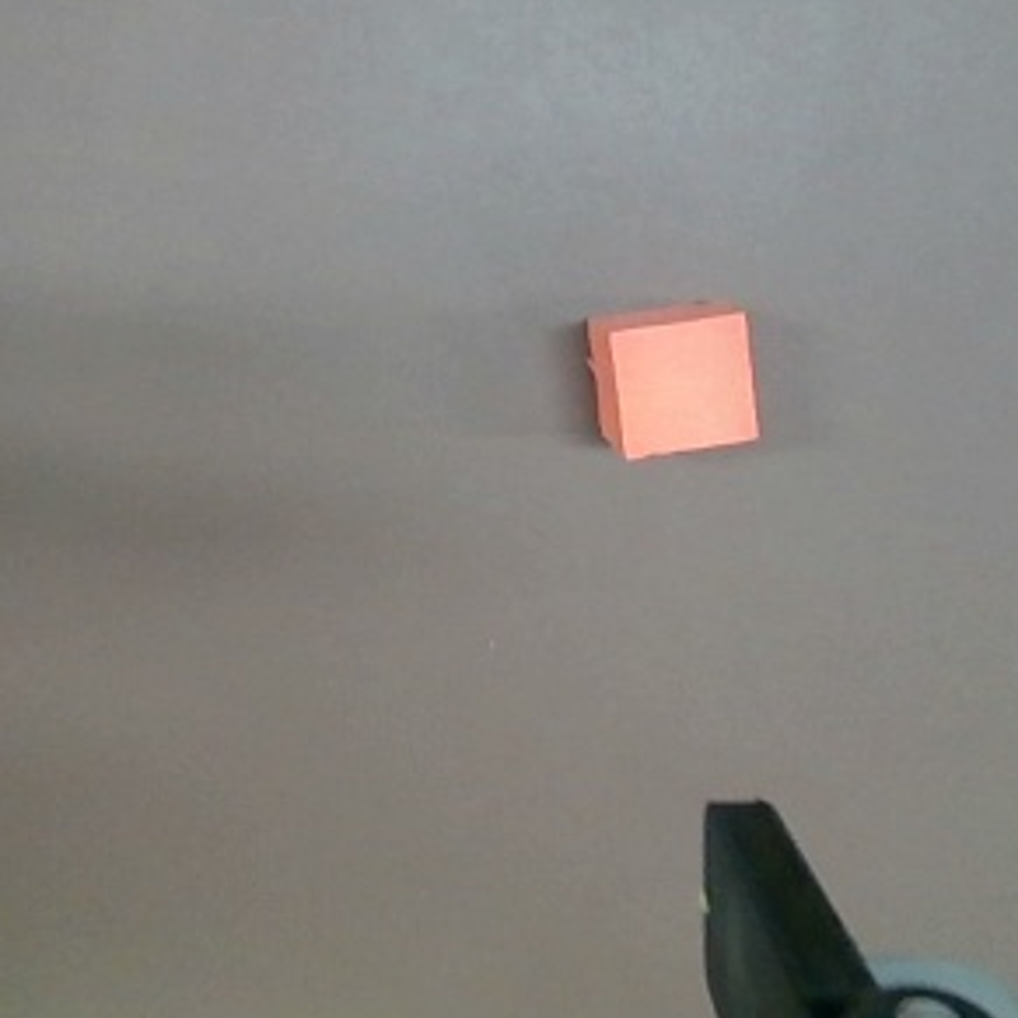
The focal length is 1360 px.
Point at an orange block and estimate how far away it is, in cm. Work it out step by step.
Location: (676, 386)
Edge pixels: (598, 389), (751, 370)
Apparent size = sqrt((751 - 598)^2 + (389 - 370)^2) = 154 px
True size: about 6.8 cm
Distance = focal length * true size / apparent size = 1360 * 6.8 / 154 = 60.1 cm
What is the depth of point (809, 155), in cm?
65.3
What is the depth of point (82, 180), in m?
0.649
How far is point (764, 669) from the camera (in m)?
0.686
